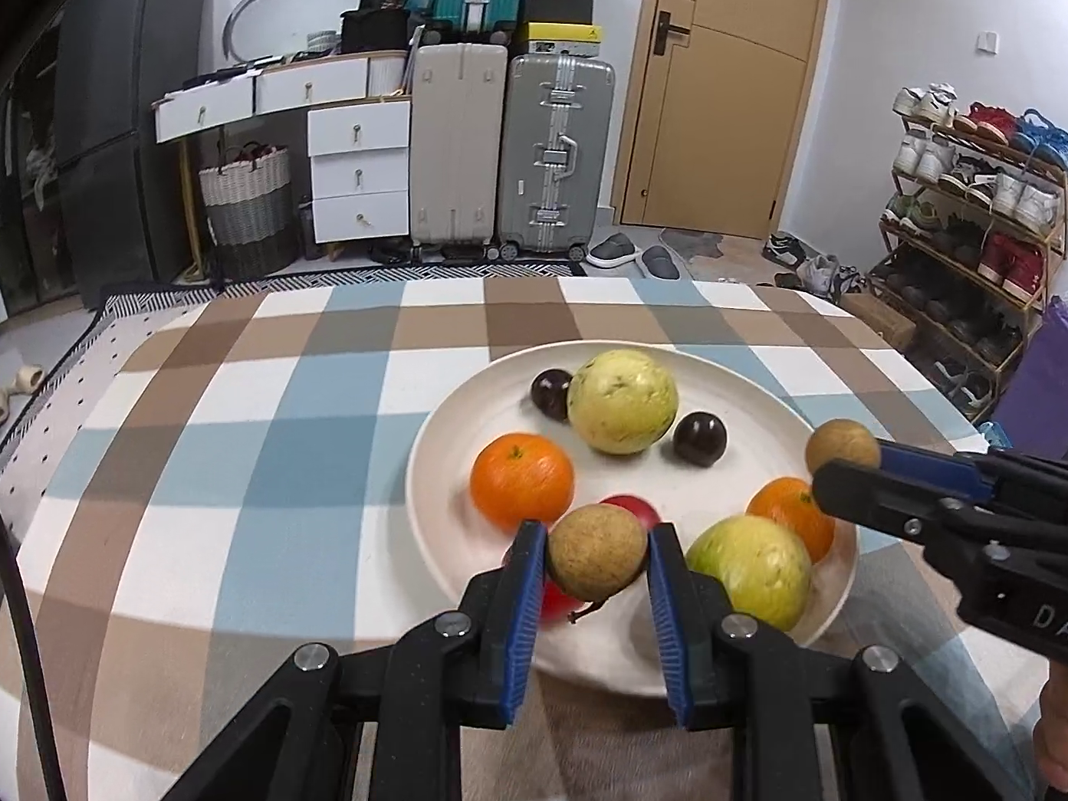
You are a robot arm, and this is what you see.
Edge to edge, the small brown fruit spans 24 millimeters.
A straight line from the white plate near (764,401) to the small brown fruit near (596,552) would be 177 millimeters long.
